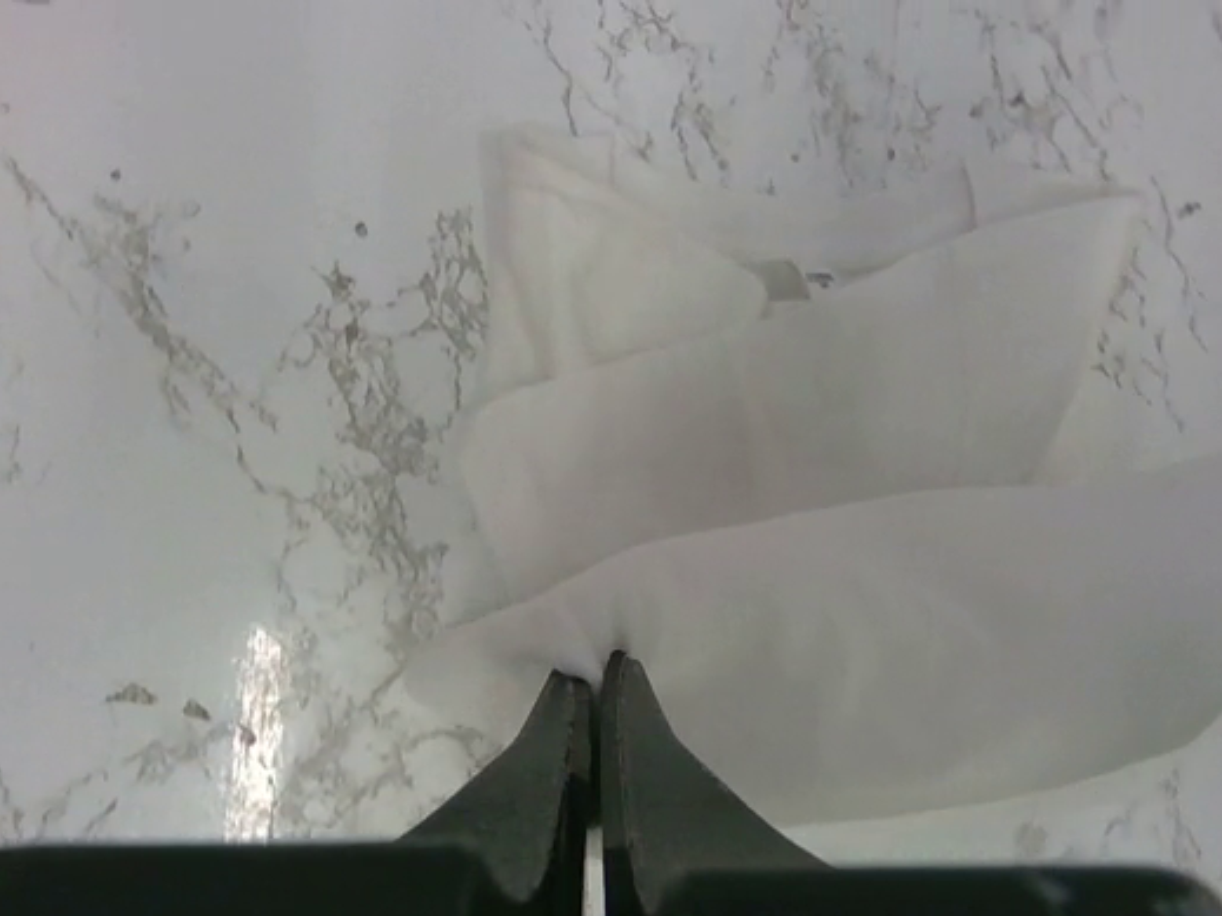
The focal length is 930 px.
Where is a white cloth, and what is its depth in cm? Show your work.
Location: (698, 453)
Edges: (863, 815), (913, 191)
Apparent span = √((913 − 863)² + (815 − 191)²) = 626 px
Actual span ≈ 22.6 cm
Depth = focal length × actual span ÷ apparent span = 930 × 22.6 ÷ 626 = 33.6 cm
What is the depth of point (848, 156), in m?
0.336
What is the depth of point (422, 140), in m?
0.313
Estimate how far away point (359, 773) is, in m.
0.308
